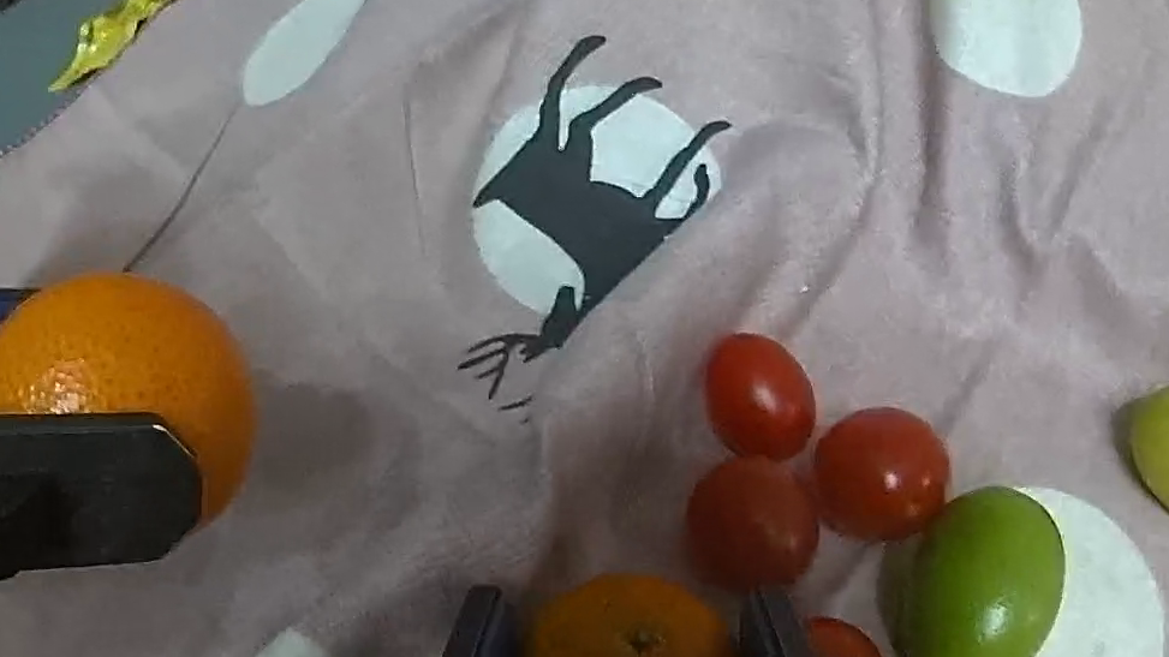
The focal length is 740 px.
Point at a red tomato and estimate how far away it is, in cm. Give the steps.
Location: (762, 408)
Edges: (705, 396), (813, 396)
Apparent span = 813 − 705 = 108 px
Actual span ≈ 2.5 cm
Distance = focal length × actual span ÷ apparent span = 740 × 2.5 ÷ 108 = 17.1 cm
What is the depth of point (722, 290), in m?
0.167
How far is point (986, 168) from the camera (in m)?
0.194
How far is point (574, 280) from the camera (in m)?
0.197
